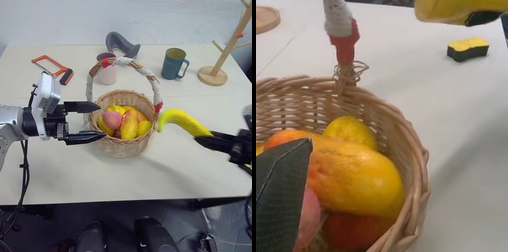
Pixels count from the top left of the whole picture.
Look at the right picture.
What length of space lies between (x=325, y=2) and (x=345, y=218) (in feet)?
0.511

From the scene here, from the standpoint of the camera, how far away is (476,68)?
0.518 m

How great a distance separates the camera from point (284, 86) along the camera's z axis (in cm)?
28.6

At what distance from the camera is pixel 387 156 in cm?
26.4

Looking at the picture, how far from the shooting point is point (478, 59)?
540 mm

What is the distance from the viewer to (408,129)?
22.9 centimetres

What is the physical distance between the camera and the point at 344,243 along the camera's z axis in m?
0.225

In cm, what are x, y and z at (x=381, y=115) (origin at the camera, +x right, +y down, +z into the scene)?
(-0.1, -0.9, 25.6)

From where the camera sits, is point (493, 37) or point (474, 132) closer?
point (474, 132)

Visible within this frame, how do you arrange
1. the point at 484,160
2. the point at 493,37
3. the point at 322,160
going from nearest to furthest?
the point at 322,160, the point at 484,160, the point at 493,37

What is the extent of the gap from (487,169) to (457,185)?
4.4 cm

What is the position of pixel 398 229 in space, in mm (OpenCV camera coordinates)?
(8, 54, 158)

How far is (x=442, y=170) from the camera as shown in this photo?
33.8 centimetres

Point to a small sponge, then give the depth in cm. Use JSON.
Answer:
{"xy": [467, 49], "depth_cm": 52.7}

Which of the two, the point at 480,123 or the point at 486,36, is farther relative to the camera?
the point at 486,36

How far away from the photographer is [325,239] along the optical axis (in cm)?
23.6

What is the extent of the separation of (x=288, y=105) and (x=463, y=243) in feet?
0.685

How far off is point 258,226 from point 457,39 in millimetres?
599
